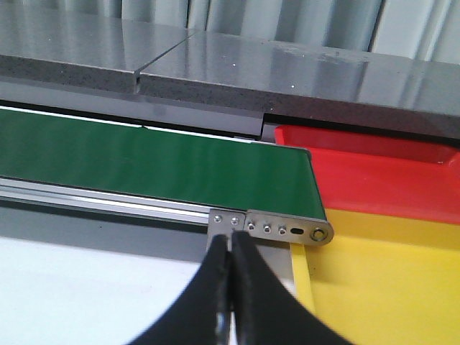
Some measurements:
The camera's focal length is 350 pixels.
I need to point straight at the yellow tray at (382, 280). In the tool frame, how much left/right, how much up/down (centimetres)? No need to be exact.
15 centimetres to the right, 16 centimetres down
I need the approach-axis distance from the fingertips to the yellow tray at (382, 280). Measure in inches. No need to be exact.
8 inches
